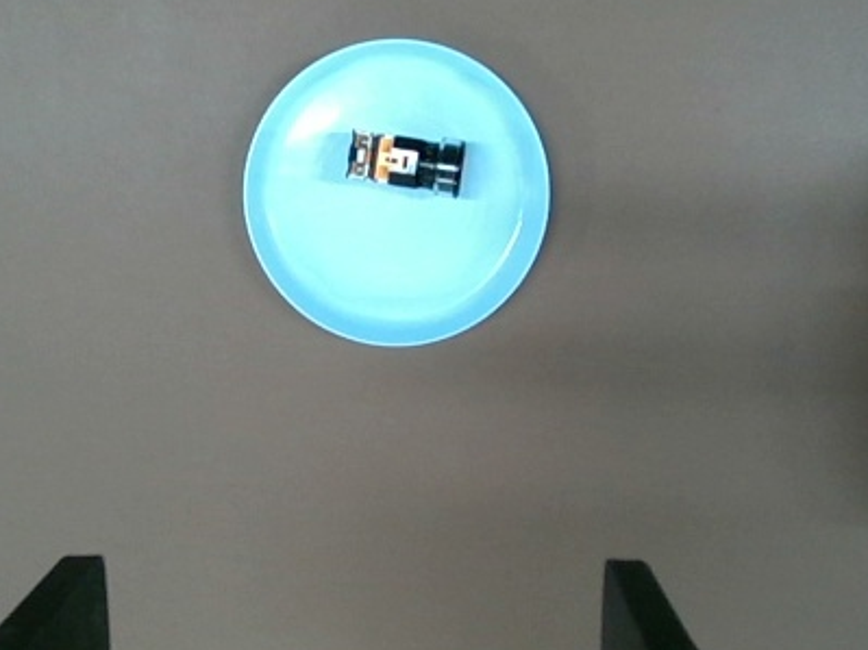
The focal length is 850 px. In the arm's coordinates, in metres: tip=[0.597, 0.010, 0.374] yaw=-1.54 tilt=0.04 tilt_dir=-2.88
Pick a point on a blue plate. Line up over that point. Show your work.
Blue plate: at (383, 266)
Where the gripper would land: (385, 309)
Offset right in the image ≈ 0.000 m
Offset up in the image ≈ 0.028 m
Image right, in the arm's axes = (cos(yaw), sin(yaw)) = (cos(-1.54), sin(-1.54)) = (0.031, -1.000)
Image up, in the arm's axes = (-sin(yaw), cos(yaw)) = (1.000, 0.031)
Move = offset right × image right + offset up × image up = 0.000 × (0.031, -1.000) + 0.028 × (1.000, 0.031) = (0.028, 0.001) m
Target = tip + move = (0.597, 0.010) + (0.028, 0.001) = (0.625, 0.011) m
Length of the move = √(0.028² + 0.001²) = 0.028 m
Lined up to begin with (within 0.02 m)? 0.028 ≥ 0.02, so no
